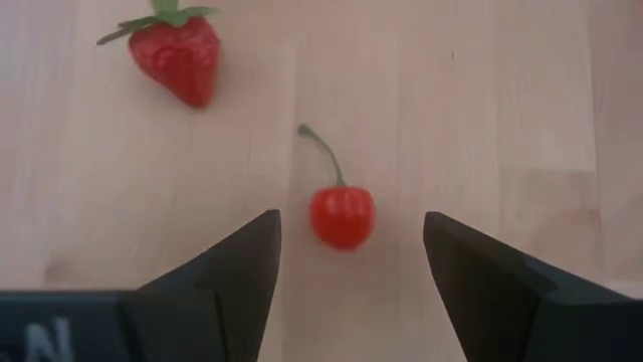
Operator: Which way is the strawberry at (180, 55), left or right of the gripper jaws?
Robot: left
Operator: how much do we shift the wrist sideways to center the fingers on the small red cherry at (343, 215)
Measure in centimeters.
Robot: 0.2 centimetres left
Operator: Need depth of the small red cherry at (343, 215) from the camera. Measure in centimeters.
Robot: 11.9 centimetres
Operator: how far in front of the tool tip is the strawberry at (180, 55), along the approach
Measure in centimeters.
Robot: 2.9 centimetres
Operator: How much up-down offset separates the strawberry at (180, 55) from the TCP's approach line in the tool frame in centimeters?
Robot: 5.6 centimetres up
